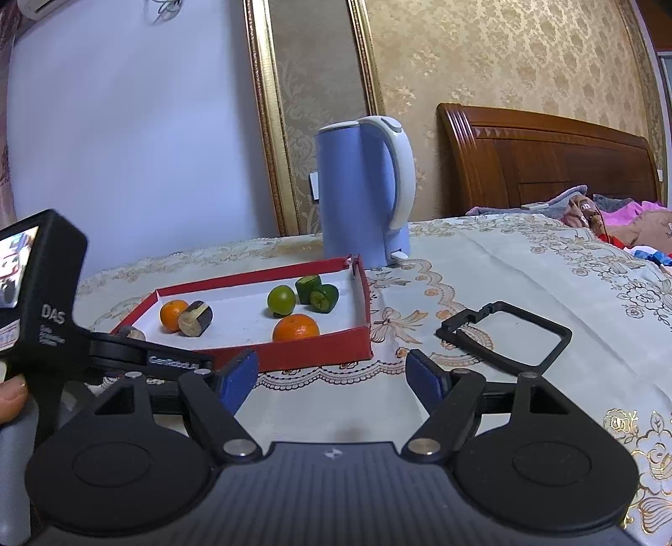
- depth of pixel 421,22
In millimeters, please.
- approx. 881 millimeters
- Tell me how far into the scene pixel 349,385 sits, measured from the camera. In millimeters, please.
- approx. 248 millimeters
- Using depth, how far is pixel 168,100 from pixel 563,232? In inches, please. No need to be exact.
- approx. 50 inches
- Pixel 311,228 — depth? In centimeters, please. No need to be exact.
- approx. 104 centimeters
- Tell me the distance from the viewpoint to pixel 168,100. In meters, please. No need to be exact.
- approx. 0.90 meters
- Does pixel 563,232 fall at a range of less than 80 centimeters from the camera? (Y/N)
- Y
